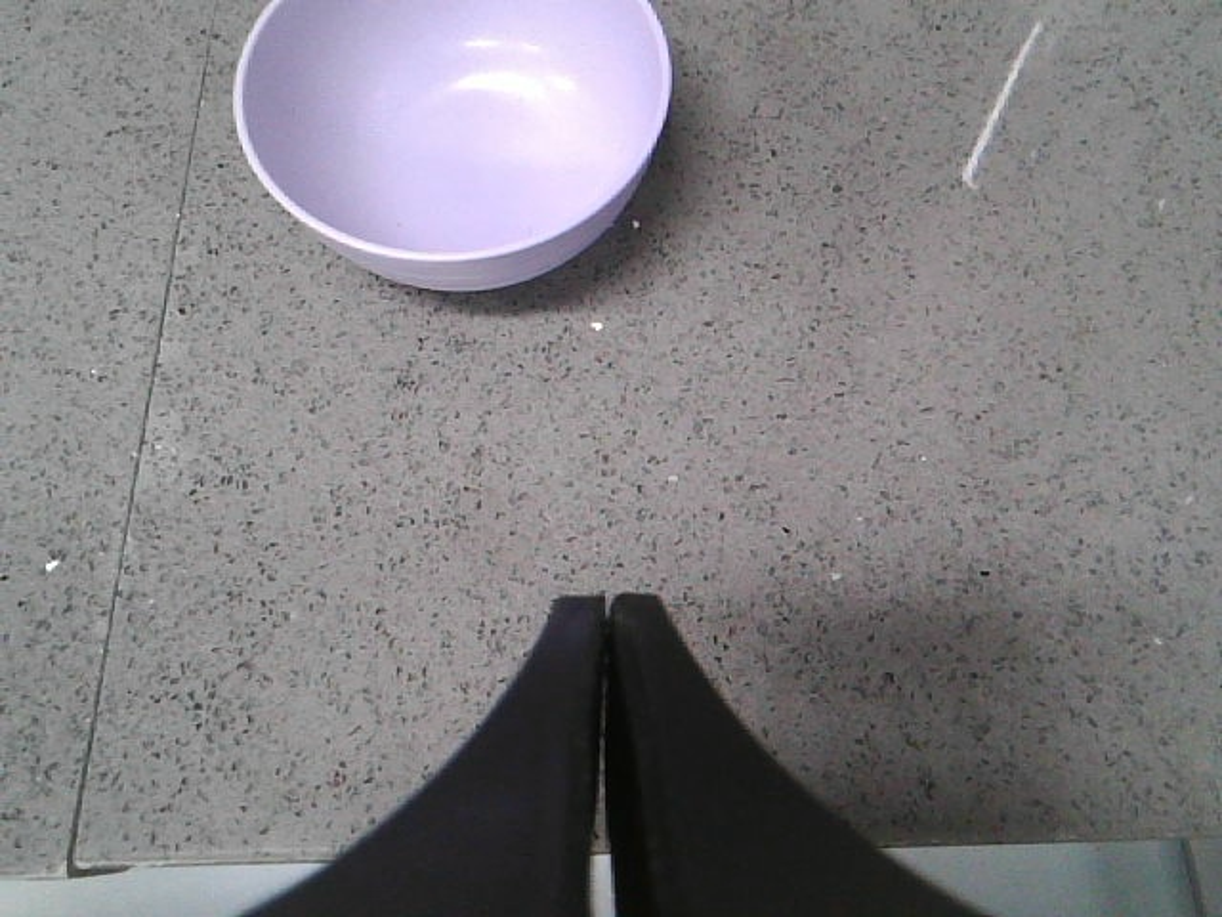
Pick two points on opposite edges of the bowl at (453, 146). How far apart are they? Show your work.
Real span ≈ 12.3 cm
Edges: (241, 146), (655, 146)
Apparent span = 655 - 241 = 414 px
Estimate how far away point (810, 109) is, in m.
0.358
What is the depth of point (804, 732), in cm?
27.2
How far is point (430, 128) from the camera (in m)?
0.342
